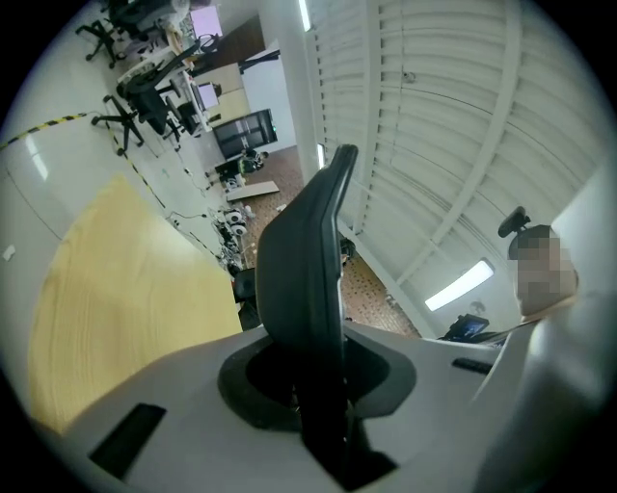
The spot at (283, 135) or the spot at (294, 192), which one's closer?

spot at (294, 192)

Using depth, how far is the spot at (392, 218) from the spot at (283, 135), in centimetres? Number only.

753

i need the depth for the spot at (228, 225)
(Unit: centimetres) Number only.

330

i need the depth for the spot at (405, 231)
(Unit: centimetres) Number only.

208

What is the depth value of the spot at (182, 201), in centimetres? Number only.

155

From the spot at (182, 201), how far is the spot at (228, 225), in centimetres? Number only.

178

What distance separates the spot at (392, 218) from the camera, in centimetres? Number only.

222

